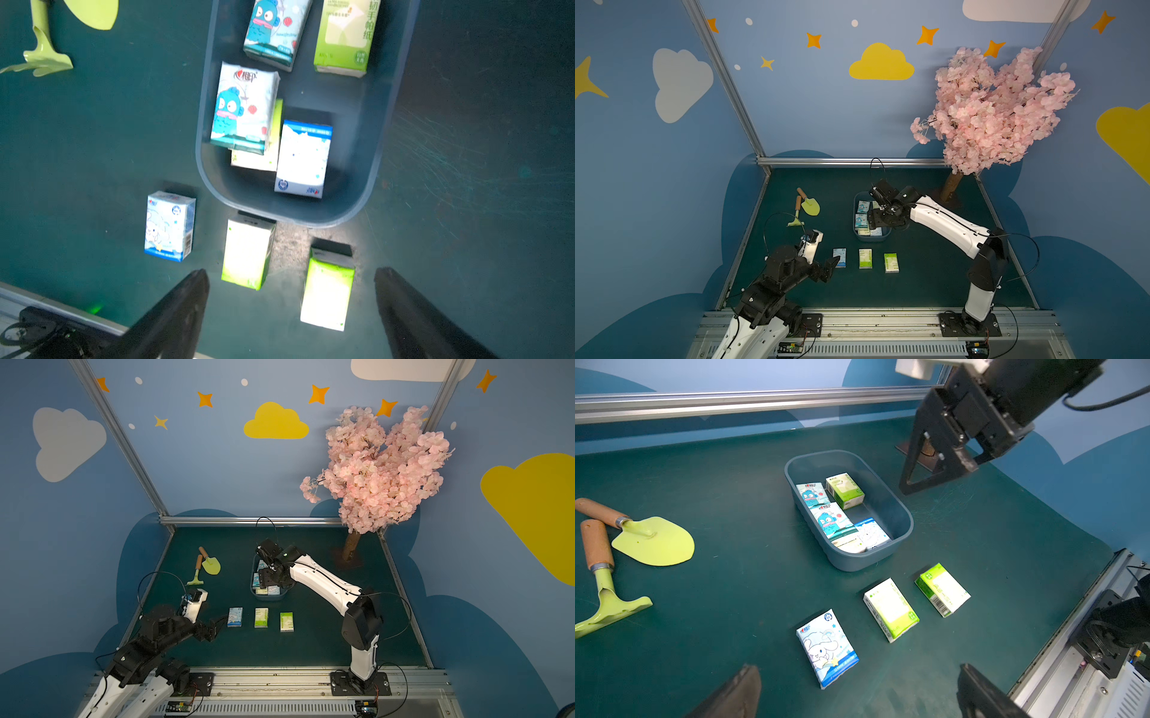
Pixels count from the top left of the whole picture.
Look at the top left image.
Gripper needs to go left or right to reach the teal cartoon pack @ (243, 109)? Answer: Should be left.
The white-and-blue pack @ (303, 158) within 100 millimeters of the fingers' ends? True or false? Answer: false
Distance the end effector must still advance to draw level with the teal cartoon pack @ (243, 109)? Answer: Still 13.2 centimeters.
